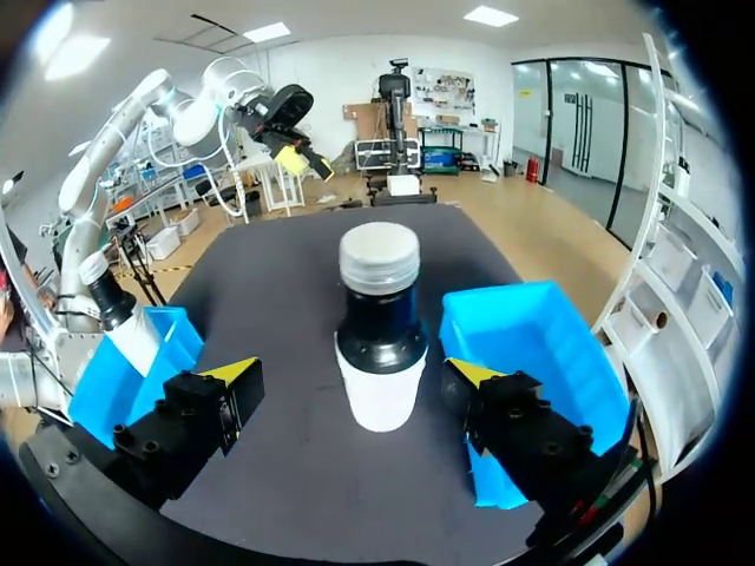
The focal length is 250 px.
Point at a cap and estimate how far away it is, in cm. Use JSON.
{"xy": [379, 252], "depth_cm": 11.6}
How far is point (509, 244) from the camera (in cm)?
192.0
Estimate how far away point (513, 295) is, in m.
0.270
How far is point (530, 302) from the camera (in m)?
0.277
